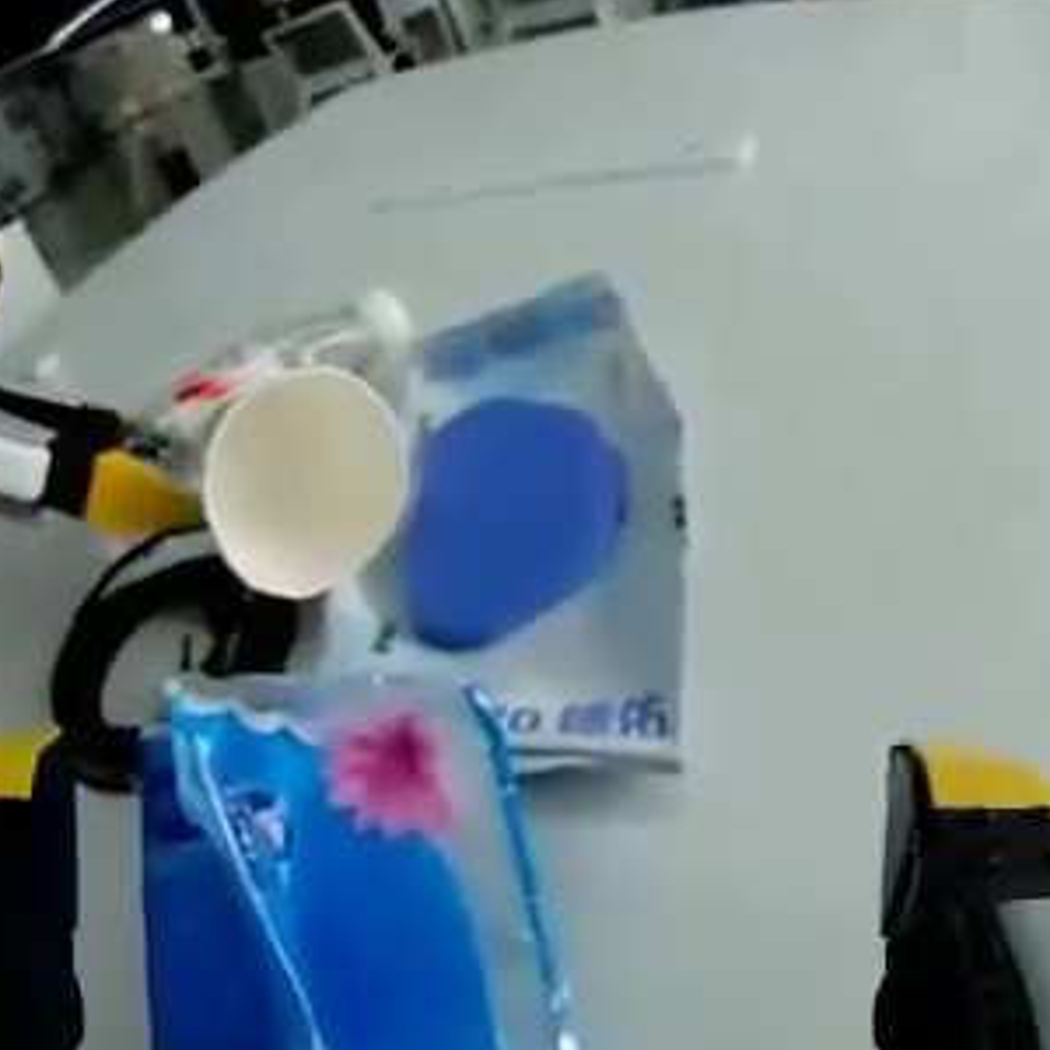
**Question:** Planning a pinch grasp on the cup: how wide is it, in cm? Digits only.
**Answer:** 6.8

**Question:** Find the depth of the wipe packet. Report lengths in cm. Digits only.
**Answer:** 24.9

**Question:** What's the camera depth reading for the blue tissue pack, in cm? Digits only.
**Answer:** 12.7

